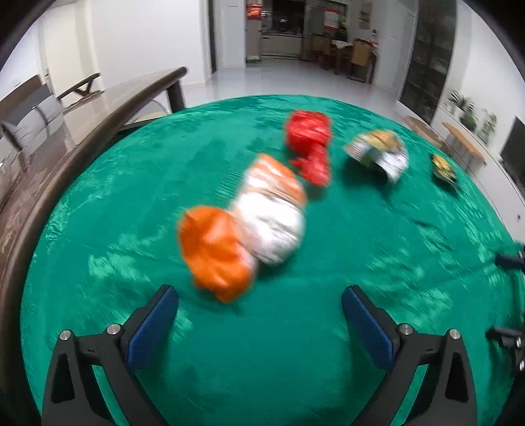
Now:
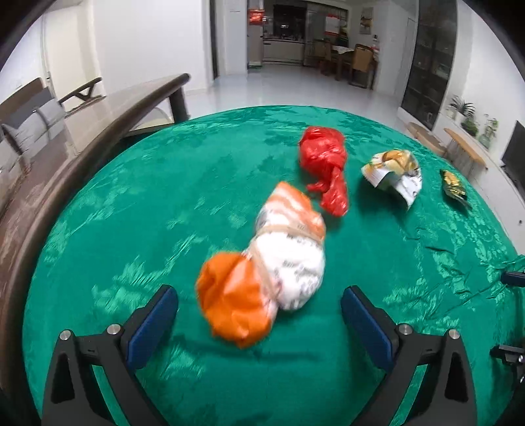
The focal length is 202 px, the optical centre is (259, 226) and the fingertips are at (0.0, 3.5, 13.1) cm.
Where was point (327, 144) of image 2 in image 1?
[311, 124]
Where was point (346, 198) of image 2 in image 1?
[328, 170]
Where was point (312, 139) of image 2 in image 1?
[296, 120]
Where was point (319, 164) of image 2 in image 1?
[302, 142]
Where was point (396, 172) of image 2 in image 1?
[378, 147]
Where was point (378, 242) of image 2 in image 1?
[360, 212]
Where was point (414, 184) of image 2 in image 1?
[398, 161]
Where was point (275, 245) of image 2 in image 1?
[254, 204]
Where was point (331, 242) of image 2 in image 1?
[313, 209]
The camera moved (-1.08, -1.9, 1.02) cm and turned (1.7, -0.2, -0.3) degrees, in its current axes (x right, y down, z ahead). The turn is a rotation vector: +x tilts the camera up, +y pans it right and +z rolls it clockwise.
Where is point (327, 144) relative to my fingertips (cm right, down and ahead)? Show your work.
Same point in image 1: (311, 124)
Lens distortion: significant, but it mostly cancels in the depth
With the camera's turn undone = (311, 124) rotated by (-1.7, 0.2, 0.3) degrees = (312, 132)
Parallax in x = 312 - 327 = -15 px
Pixels from centre = 312 - 259 = 53 px
Depth = (focal length * move right - pixels from centre * move ahead) / parallax = (202 * (-1.08) - 53 * 1.02) / (-15) = (-218.16 - 54.06) / (-15) = -272.22 / (-15) = 18.1 cm
Right of the camera ~ 6.9 cm
Down from the camera ~ -8.3 cm
Offset = (right, down, depth) - fingertips = (6.9, -8.3, 18.1) - (0.0, 3.5, 13.1) = (6.9, -11.8, 5.0) cm
Between the fingers? no
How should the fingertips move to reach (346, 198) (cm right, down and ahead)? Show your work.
Same point in image 1: (328, 170)
Lens distortion: too large to triangulate
Estimated depth ~ 14.4 cm
Right of the camera ~ 6.7 cm
Down from the camera ~ -2.2 cm
Offset = (right, down, depth) - fingertips = (6.7, -2.2, 14.4) - (0.0, 3.5, 13.1) = (6.7, -5.7, 1.3) cm
Between the fingers? no
